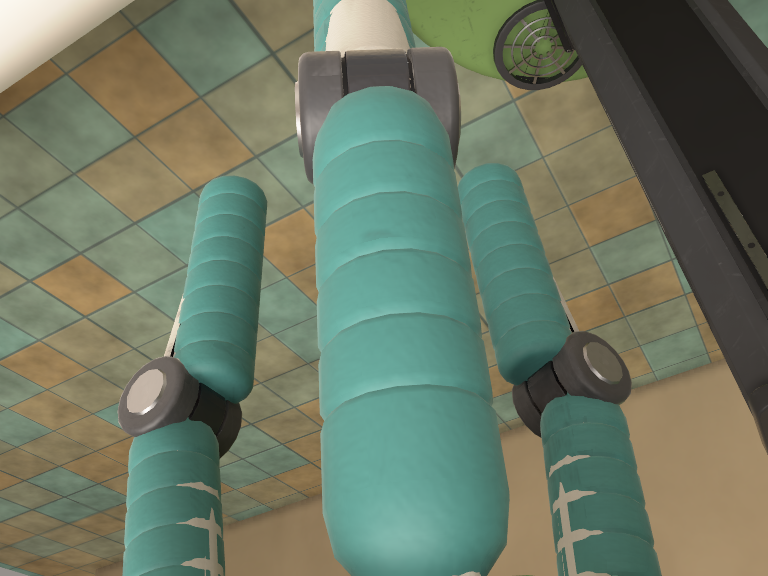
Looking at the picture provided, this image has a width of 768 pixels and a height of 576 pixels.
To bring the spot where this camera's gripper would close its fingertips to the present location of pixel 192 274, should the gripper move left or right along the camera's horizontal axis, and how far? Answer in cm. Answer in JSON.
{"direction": "left", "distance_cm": 3.1}

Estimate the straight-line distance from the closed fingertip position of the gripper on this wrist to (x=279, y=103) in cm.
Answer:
120.6

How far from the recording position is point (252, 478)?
239.4cm

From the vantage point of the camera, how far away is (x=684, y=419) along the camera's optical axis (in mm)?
2012

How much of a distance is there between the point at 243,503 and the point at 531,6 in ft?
6.934

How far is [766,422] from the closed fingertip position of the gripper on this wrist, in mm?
466

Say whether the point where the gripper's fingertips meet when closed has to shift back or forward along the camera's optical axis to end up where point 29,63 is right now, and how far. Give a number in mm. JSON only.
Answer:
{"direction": "forward", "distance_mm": 165}

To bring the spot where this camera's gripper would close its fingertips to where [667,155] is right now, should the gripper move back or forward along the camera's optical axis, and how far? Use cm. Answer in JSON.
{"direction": "forward", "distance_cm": 50.4}

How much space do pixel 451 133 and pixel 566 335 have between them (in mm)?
58

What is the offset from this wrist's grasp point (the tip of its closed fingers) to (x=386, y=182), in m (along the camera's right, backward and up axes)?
(0.004, 0.070, -0.013)

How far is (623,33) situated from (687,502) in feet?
5.012

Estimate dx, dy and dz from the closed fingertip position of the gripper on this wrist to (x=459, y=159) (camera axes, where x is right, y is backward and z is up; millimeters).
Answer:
(157, -1281, 238)

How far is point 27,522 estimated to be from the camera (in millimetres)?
2516

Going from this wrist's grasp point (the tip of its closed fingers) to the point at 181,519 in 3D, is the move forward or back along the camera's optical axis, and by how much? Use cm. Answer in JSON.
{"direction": "back", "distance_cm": 3.1}

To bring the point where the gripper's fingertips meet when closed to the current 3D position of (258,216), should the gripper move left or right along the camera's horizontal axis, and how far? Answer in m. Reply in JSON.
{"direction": "left", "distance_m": 0.021}

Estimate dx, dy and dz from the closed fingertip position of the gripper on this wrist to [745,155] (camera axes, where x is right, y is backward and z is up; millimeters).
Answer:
(310, -461, 90)

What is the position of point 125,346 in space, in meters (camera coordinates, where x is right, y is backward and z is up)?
(-0.663, -1.786, -0.150)

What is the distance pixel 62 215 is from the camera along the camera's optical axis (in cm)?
143.9

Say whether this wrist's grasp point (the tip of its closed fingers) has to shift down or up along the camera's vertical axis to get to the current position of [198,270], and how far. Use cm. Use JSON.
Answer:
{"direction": "down", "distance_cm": 1.9}

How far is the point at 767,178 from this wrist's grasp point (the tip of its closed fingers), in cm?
54.5
